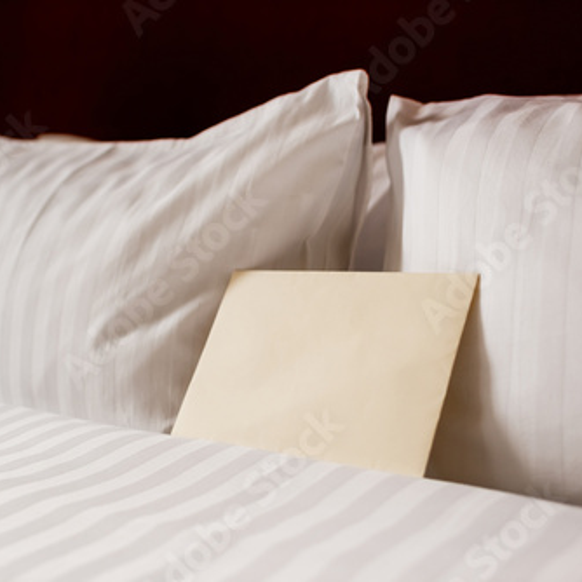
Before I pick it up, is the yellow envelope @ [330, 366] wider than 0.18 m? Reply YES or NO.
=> YES
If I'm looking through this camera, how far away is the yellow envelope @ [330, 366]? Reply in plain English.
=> The z-distance from the camera to the yellow envelope @ [330, 366] is 1.21 m.
